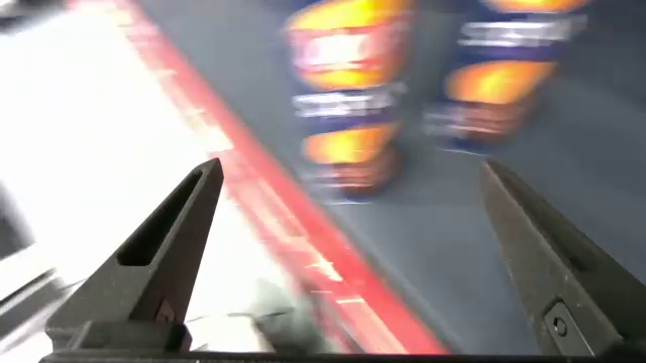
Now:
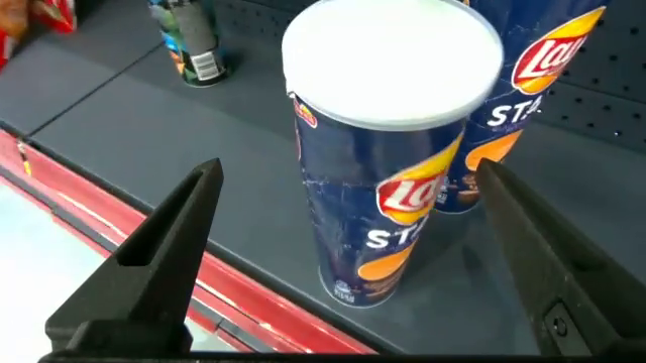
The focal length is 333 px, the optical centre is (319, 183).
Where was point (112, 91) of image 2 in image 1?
out of view
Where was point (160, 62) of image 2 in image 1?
out of view
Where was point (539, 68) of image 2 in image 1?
out of view
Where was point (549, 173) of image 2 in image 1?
[609, 141]
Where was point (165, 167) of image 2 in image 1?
[244, 61]
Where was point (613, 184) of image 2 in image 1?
out of view
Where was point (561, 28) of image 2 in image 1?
out of view
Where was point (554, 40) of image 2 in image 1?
out of view
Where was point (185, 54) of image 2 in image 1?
out of view
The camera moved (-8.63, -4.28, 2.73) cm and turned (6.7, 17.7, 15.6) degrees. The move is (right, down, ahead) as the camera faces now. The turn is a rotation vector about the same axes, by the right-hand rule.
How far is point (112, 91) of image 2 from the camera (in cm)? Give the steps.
In image 1: out of view, so can't triangulate
Estimated depth ≈ 43.3 cm
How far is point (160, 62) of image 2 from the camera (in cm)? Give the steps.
In image 1: out of view, so can't triangulate
Estimated depth ≈ 46.6 cm
